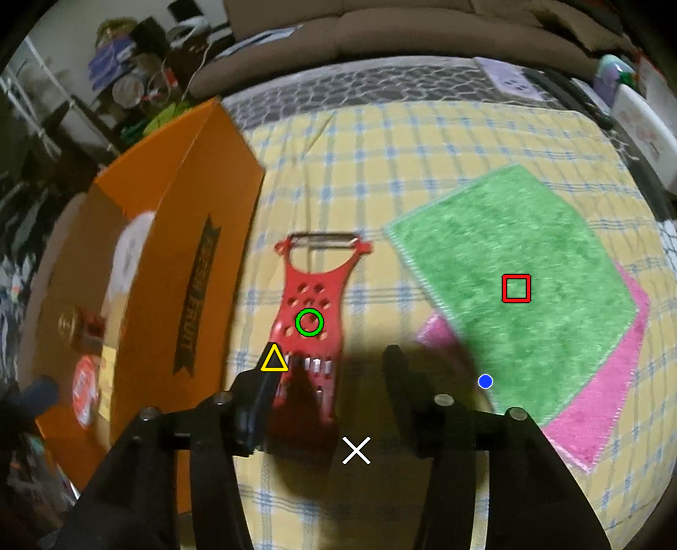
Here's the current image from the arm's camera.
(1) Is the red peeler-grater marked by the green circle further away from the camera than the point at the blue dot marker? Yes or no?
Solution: Yes
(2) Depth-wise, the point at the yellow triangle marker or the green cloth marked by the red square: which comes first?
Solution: The point at the yellow triangle marker
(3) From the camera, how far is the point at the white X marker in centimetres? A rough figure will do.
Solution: 13 centimeters
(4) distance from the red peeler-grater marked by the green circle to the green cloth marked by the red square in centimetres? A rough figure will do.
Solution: 13 centimeters
